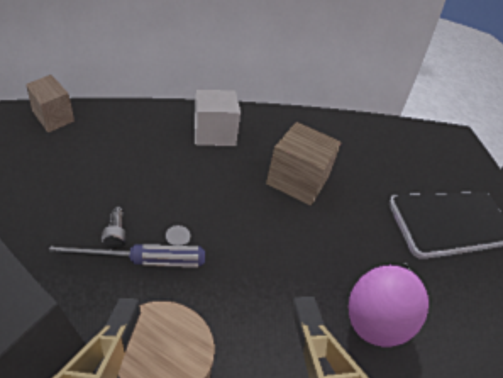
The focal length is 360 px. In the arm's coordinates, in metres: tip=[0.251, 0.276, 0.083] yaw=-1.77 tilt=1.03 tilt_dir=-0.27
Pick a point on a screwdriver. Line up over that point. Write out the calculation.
Screwdriver: at (149, 255)
Going straight down, the gripper lands at: (210, 344)
Offset right in the picture: about -0.044 m
Offset up in the picture: about 0.076 m
Picture right, in the arm's axes = (cos(yaw), sin(yaw)) = (cos(-1.77), sin(-1.77)) = (-0.198, -0.980)
Picture up, in the arm's axes = (-sin(yaw), cos(yaw)) = (0.980, -0.198)
Move = offset right * picture right + offset up * picture up = -0.044 * (-0.198, -0.980) + 0.076 * (0.980, -0.198) = (0.083, 0.028) m
Goal = tip + move = (0.251, 0.276) + (0.083, 0.028) = (0.334, 0.304) m
Length of the move = sqrt(0.083^2 + 0.028^2) = 0.088 m
Lined up to begin with (within 0.02 m)? 0.088 >= 0.02, so no
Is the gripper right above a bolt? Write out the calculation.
Bolt: at (114, 233)
Going straight down, the gripper lands at: (210, 344)
Offset right in the picture: about -0.072 m
Offset up in the picture: about 0.089 m
Picture right, in the arm's axes = (cos(yaw), sin(yaw)) = (cos(-1.77), sin(-1.77)) = (-0.198, -0.980)
Picture up, in the arm's axes = (-sin(yaw), cos(yaw)) = (0.980, -0.198)
Move = offset right * picture right + offset up * picture up = -0.072 * (-0.198, -0.980) + 0.089 * (0.980, -0.198) = (0.101, 0.053) m
Goal = tip + move = (0.251, 0.276) + (0.101, 0.053) = (0.352, 0.329) m
Length of the move = sqrt(0.101^2 + 0.053^2) = 0.114 m
Lined up (within 0.02 m)? 0.114 >= 0.02, so no
